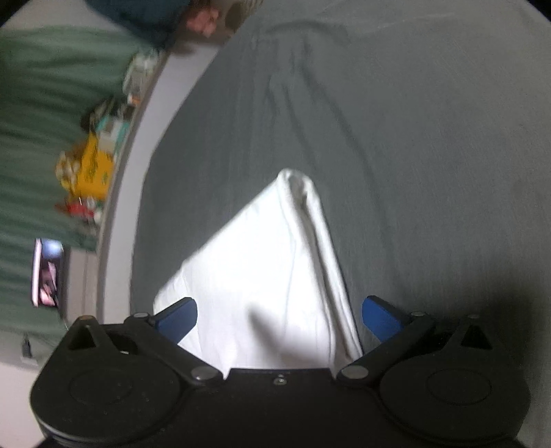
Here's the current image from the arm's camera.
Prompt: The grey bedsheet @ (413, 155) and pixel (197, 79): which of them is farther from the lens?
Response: Pixel (197, 79).

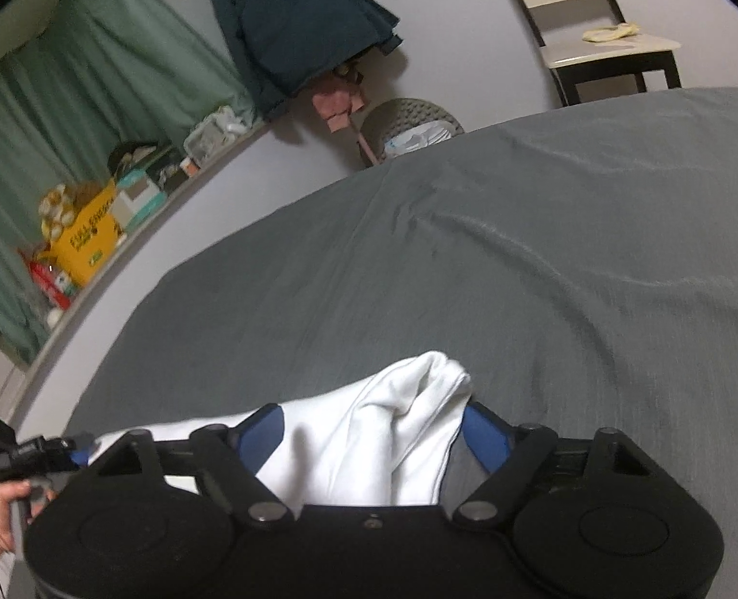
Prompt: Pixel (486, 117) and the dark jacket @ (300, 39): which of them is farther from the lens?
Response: Pixel (486, 117).

